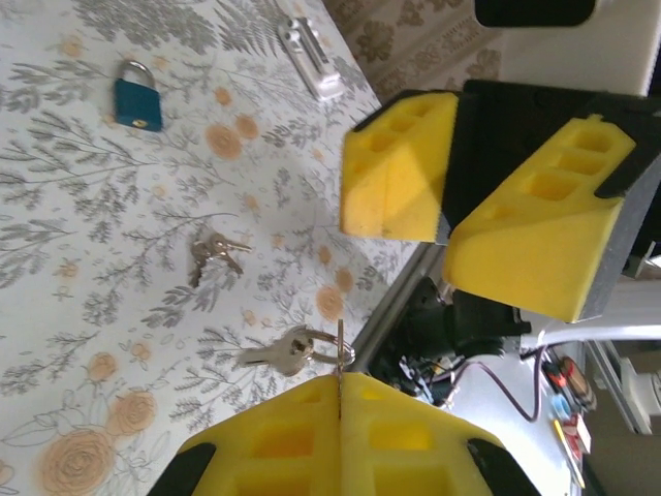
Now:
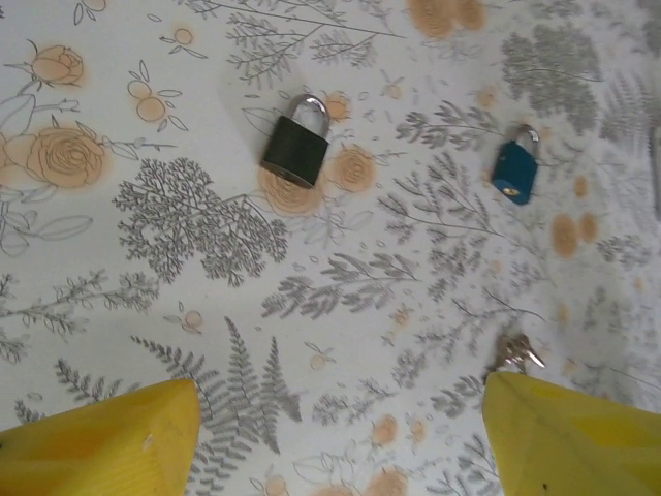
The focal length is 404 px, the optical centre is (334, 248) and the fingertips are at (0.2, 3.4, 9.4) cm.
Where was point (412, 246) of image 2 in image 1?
[48, 206]
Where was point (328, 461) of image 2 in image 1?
[47, 419]
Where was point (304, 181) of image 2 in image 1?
out of view
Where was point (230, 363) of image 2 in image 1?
out of view
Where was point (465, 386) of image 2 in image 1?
[175, 297]
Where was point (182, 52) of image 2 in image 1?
out of view
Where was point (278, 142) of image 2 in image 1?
out of view
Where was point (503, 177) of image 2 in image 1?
[124, 113]
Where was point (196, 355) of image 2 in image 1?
out of view
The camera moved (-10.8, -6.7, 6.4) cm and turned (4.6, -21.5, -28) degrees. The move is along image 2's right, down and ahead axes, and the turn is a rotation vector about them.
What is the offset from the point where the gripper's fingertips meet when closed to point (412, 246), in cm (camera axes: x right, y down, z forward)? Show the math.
Same point in image 1: (48, 206)
Lens distortion: small
With the camera's turn undone = (48, 206) rotated by (-4.6, 21.5, 28) degrees = (267, 166)
Parallax in x = 267 - 412 = -145 px
Pixels from centre = 267 - 334 = -67 px
Depth = (focal length * move right - pixels from centre * move ahead) / parallax = (404 * (-10.8) - (-67) * 6.4) / (-145) = (-4363.2 - (-428.8)) / (-145) = -3934.4 / (-145) = 27.1 cm
Right of the camera = (x - centre x) * depth / focal length = (412 - 334) * 27.1 / 404 = 5.2 cm
Down from the camera = (y - centre y) * depth / focal length = (246 - 248) * 27.1 / 404 = -0.1 cm
Offset = (right, down, depth) - fingertips = (5.2, -0.1, 27.1) - (0.2, 3.4, 9.4) = (5.0, -3.5, 17.7) cm
Would the fingertips close on that exact spot? no
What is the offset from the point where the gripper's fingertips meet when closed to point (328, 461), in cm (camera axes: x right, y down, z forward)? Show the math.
Same point in image 1: (47, 419)
Lens distortion: small
With the camera's turn undone = (47, 419) rotated by (-4.6, 21.5, 28) degrees = (183, 323)
Parallax in x = 183 - 328 = -145 px
Pixels from centre = 183 - 334 = -151 px
Depth = (focal length * move right - pixels from centre * move ahead) / parallax = (404 * (-10.8) - (-151) * 6.4) / (-145) = (-4363.2 - (-966.4)) / (-145) = -3396.8 / (-145) = 23.4 cm
Right of the camera = (x - centre x) * depth / focal length = (328 - 334) * 23.4 / 404 = -0.3 cm
Down from the camera = (y - centre y) * depth / focal length = (461 - 248) * 23.4 / 404 = 12.3 cm
Offset = (right, down, depth) - fingertips = (-0.3, 12.3, 23.4) - (0.2, 3.4, 9.4) = (-0.5, 8.9, 14.0) cm
Would the fingertips close on that exact spot? no
